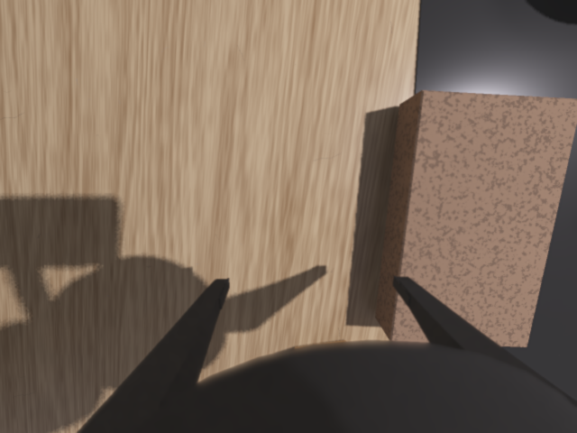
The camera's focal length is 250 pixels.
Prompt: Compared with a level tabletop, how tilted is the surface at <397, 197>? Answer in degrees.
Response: 90

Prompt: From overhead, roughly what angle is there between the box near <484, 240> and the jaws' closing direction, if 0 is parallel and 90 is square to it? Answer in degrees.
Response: 86

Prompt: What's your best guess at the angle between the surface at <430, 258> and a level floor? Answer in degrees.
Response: 0

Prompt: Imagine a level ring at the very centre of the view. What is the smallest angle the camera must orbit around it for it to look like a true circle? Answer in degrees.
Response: 9

